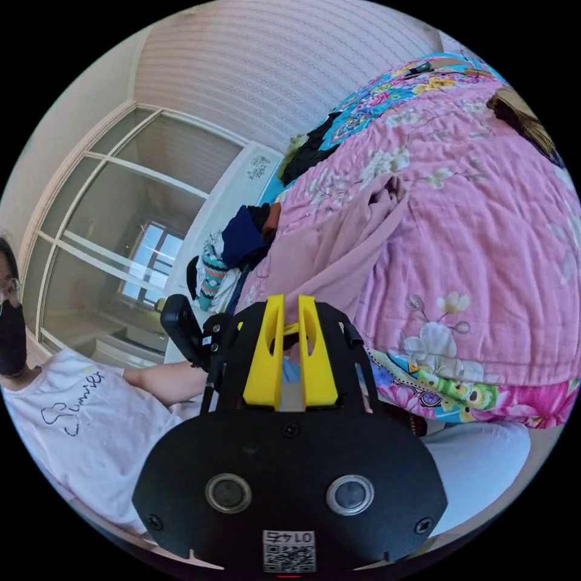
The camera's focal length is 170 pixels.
Q1. Judging from the image, how far is the spot at x=172, y=195 from the spot at x=185, y=193? Answer in meters.
A1. About 0.15 meters

Q2. I'd like to know which is nearer the camera: the spot at x=243, y=185 or the spot at x=426, y=374.
A2. The spot at x=426, y=374

Q3. Which is the more distant of the spot at x=172, y=195 and the spot at x=292, y=175?
A3. The spot at x=172, y=195

Q4. what depth is the spot at x=425, y=267 at
Answer in meters.
A4. About 0.20 meters

Q5. At what distance from the camera does the spot at x=185, y=193 appear? Answer in meters.
A5. About 1.36 meters

Q6. Along the viewing direction, how far away is the spot at x=229, y=203? Answer in meters.
A6. About 1.46 meters

Q7. In the actual world, the spot at x=425, y=267 is how far from the spot at x=243, y=185? Answer in meters.
A7. About 1.88 meters

